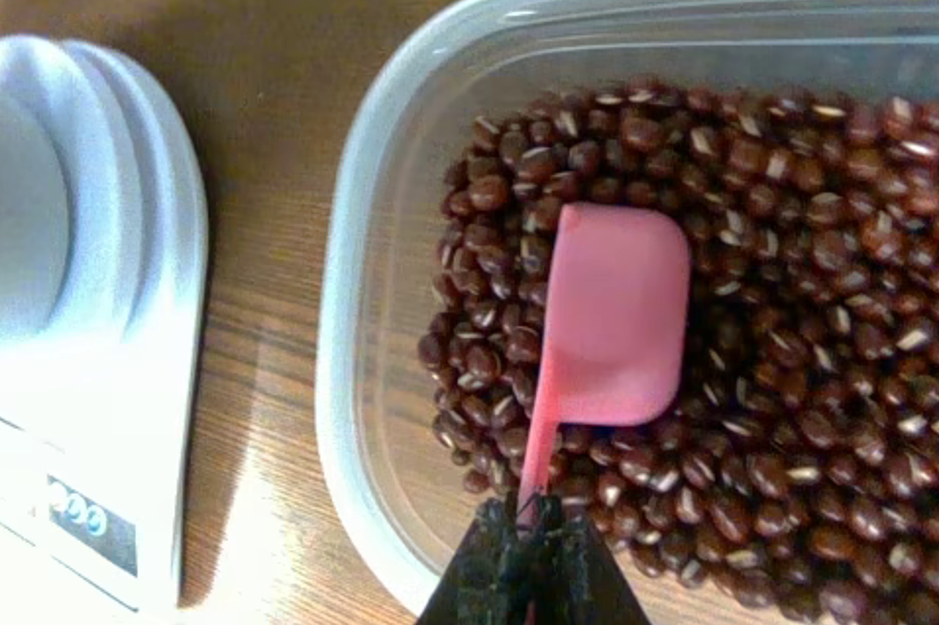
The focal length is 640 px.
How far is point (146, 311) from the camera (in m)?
0.229
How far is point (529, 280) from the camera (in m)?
0.129
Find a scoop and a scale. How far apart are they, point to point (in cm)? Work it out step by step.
Scoop: at (615, 321), depth ≈ 11.1 cm
Scale: at (69, 405), depth ≈ 25.4 cm
Offset in the image plane ≈ 20.7 cm
Depth offset = 25.4 - 11.1 = 14.3 cm
Straight-line distance = sqrt(offset in the image plane^2 + depth offset^2) = sqrt(20.7^2 + 14.3^2) = 25.2 cm
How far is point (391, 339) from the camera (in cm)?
13.1
